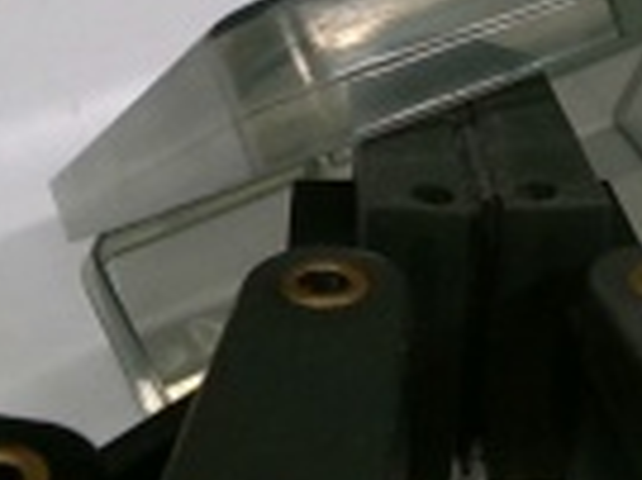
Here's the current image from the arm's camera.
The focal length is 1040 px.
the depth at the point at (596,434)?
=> Approx. 3.1 inches
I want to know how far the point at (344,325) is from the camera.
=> Approx. 2.8 inches
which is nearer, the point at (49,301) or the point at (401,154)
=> The point at (401,154)
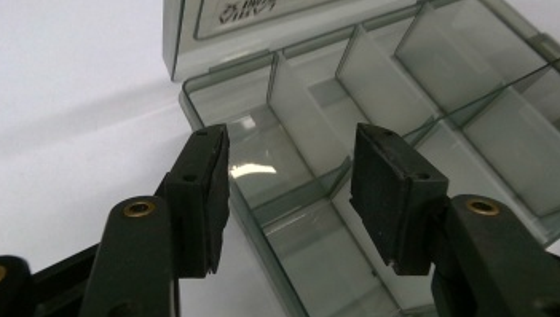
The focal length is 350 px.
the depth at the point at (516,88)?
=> Approx. 7.4 inches
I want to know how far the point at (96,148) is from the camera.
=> Approx. 6.8 inches
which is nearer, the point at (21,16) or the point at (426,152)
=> The point at (426,152)
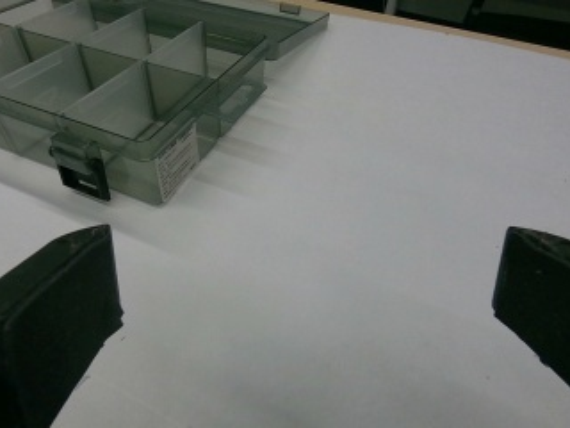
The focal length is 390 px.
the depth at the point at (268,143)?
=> Approx. 9.2 inches
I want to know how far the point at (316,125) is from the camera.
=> Approx. 9.9 inches
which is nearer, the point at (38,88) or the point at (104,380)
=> The point at (104,380)
